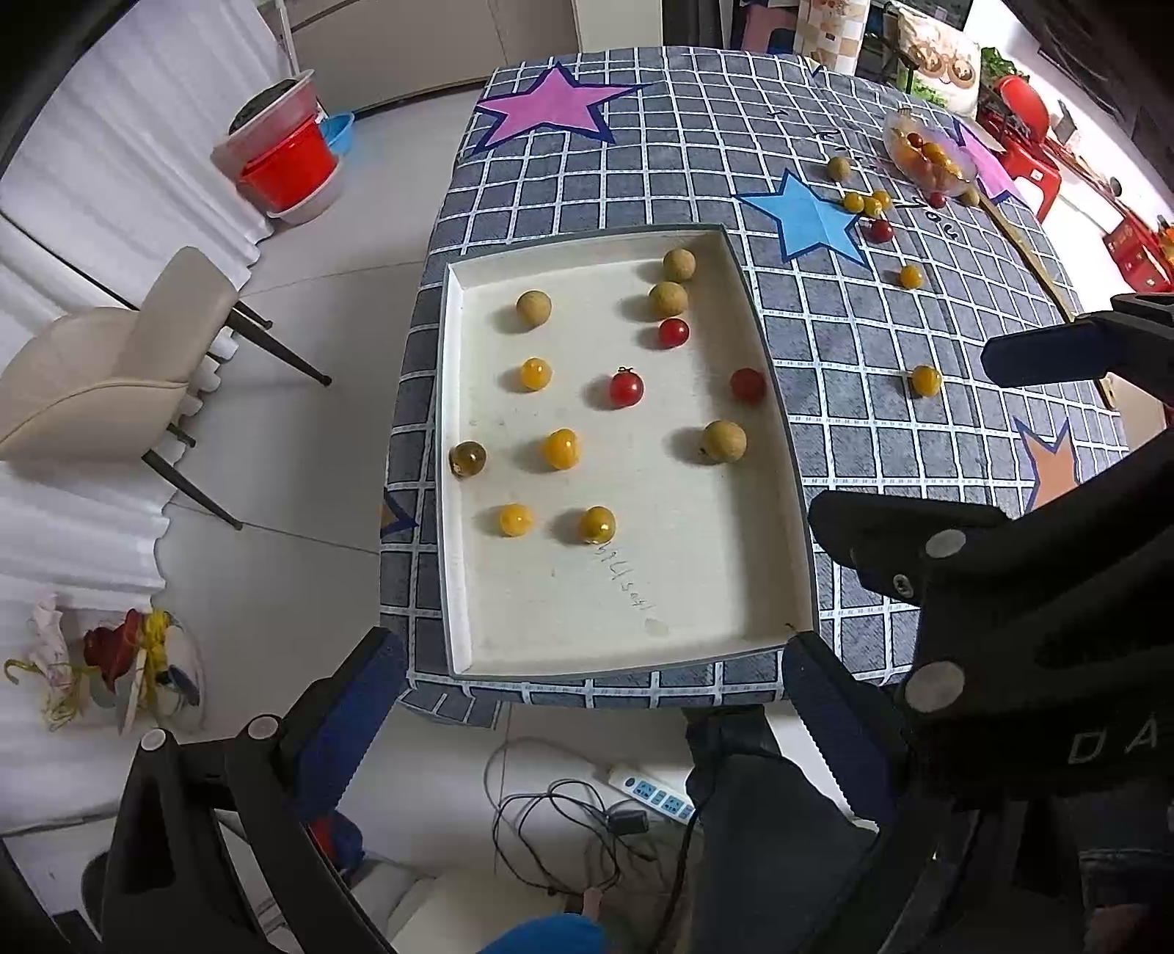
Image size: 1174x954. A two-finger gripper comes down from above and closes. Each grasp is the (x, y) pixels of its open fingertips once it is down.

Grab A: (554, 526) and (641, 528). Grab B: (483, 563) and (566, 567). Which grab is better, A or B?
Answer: A

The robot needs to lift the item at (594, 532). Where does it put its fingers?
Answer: [[566, 546], [629, 509]]

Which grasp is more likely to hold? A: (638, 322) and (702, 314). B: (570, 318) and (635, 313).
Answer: A

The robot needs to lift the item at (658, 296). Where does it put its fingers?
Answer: [[636, 322], [701, 321]]

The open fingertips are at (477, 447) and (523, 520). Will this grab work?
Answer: No

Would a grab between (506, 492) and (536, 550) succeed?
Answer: Yes

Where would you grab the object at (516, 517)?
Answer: [[502, 549], [537, 493]]

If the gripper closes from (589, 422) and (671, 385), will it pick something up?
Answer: Yes

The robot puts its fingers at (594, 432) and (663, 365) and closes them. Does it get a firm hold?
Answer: Yes

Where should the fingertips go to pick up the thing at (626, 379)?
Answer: [[594, 396], [660, 393]]

